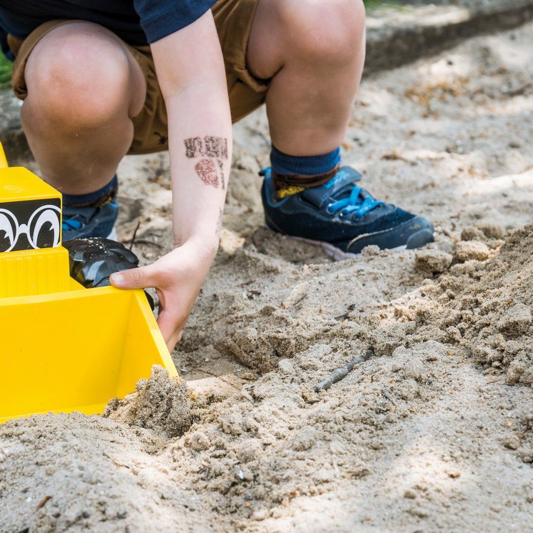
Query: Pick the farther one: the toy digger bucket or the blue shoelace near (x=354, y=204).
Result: The blue shoelace.
